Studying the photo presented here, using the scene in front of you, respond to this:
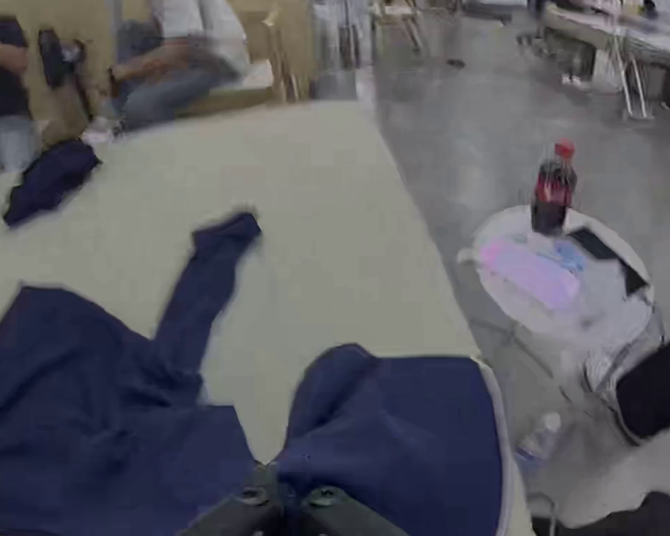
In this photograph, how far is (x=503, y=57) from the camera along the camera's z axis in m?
3.284

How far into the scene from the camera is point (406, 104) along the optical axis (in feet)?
7.705

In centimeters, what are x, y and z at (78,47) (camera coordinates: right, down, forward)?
(-125.0, -116.0, 158.0)

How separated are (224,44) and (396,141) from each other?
94.9cm

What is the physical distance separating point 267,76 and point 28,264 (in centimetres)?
118.6

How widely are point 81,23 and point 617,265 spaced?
237.7 centimetres

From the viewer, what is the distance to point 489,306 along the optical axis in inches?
21.20

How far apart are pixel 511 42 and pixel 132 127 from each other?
4280mm

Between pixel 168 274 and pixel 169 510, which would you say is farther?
pixel 168 274

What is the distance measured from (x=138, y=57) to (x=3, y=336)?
124.6cm

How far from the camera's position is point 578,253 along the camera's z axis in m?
0.571

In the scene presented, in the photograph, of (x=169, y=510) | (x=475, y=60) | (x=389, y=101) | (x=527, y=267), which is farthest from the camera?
(x=475, y=60)

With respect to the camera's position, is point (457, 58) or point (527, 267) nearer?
point (527, 267)

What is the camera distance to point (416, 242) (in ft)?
1.979

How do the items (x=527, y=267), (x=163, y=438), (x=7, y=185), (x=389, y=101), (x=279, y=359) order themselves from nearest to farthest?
(x=163, y=438)
(x=279, y=359)
(x=527, y=267)
(x=7, y=185)
(x=389, y=101)

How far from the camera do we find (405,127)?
6.820 feet

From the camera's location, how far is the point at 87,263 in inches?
24.40

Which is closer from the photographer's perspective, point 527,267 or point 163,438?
point 163,438

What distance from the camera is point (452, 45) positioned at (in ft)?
11.894

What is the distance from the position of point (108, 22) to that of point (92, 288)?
185.2 cm

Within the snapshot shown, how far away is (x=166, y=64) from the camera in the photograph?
129.1 cm

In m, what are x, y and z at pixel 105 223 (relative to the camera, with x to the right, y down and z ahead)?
(-0.450, -0.096, 0.711)

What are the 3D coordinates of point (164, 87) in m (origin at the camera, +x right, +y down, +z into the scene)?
(-0.608, -0.682, 1.313)
